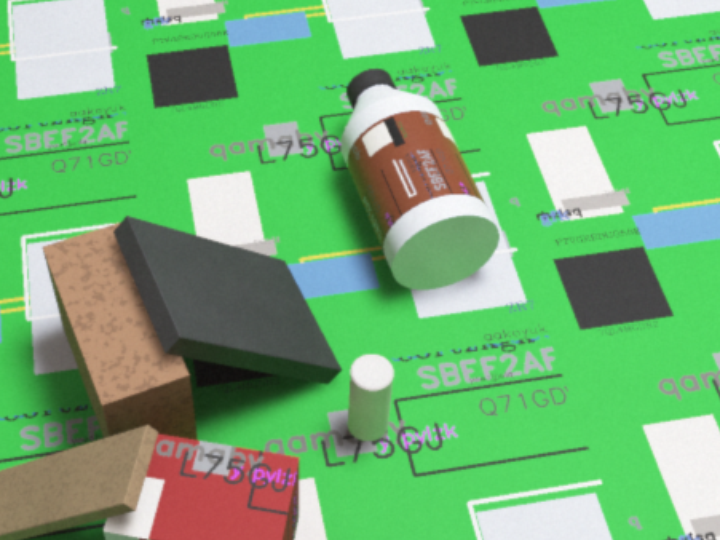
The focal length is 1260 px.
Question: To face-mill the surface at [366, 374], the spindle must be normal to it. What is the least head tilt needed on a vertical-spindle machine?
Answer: roughly 0°

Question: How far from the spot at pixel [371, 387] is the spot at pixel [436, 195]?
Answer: roughly 12.3cm

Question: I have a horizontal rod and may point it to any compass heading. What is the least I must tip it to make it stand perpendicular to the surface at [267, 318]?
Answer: roughly 47°

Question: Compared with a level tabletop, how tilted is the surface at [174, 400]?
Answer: roughly 90°

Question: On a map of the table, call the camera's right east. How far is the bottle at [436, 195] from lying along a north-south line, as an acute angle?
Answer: roughly 21°

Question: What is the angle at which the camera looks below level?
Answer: roughly 52°

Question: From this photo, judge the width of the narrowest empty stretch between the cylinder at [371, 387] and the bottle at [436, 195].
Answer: roughly 7.3cm

